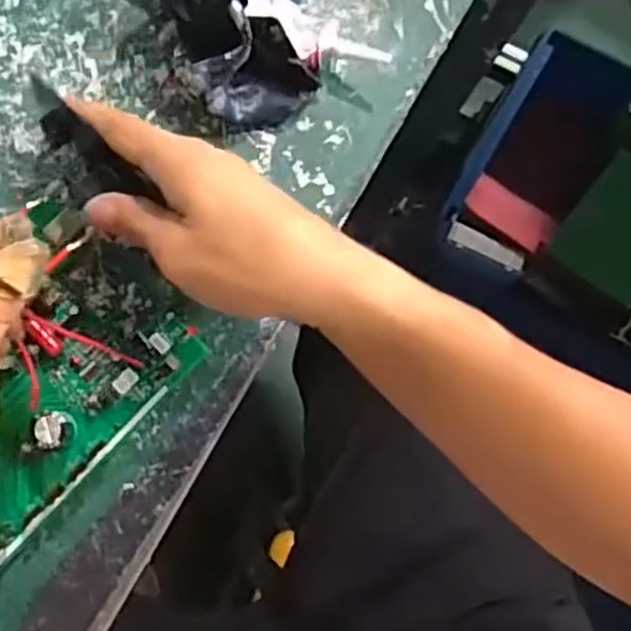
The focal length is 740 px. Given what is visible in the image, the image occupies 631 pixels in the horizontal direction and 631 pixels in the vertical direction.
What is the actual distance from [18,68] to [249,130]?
13.8cm

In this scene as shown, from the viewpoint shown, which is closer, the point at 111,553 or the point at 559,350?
the point at 111,553

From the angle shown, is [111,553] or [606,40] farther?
[606,40]

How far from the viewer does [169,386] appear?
0.384 metres

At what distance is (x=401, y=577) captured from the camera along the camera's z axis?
54.3 centimetres

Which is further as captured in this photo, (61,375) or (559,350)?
(559,350)

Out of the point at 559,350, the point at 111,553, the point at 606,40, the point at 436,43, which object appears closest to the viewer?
the point at 111,553

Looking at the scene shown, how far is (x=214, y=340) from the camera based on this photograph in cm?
39.4

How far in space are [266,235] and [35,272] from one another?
0.097m

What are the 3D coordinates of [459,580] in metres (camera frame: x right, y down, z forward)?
(0.094, 0.182, 0.549)

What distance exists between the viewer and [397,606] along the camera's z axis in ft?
1.749

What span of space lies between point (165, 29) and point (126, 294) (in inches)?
5.88

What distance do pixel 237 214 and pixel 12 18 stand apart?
8.94 inches

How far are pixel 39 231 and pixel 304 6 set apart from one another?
0.673 ft

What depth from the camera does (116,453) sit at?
377 millimetres

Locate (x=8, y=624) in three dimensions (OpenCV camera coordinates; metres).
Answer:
(-0.153, 0.152, 0.357)

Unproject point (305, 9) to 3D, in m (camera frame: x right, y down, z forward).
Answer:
(-0.009, -0.182, 0.433)

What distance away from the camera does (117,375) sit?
0.377 meters

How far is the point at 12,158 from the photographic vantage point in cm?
39.1

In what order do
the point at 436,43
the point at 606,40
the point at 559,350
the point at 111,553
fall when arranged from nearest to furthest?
the point at 111,553, the point at 436,43, the point at 559,350, the point at 606,40

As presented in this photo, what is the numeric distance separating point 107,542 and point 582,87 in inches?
33.99

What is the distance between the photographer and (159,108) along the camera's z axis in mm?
409

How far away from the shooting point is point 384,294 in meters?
0.302
